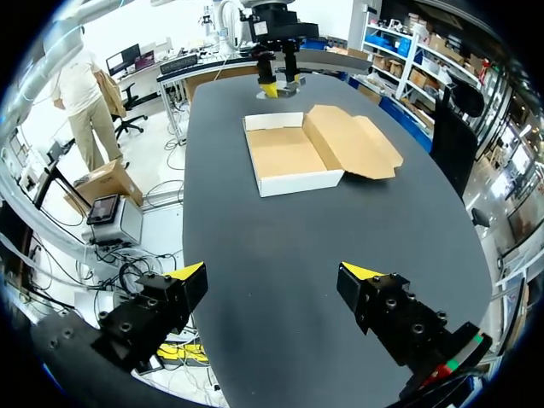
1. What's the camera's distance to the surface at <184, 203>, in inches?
11 in
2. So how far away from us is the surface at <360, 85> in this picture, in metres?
1.67 m
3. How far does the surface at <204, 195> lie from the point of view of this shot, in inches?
11 in
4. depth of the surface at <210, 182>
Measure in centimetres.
30 cm
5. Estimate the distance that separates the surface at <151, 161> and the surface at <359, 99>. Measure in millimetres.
1755 mm
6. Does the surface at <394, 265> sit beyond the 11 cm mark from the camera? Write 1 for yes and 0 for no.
1
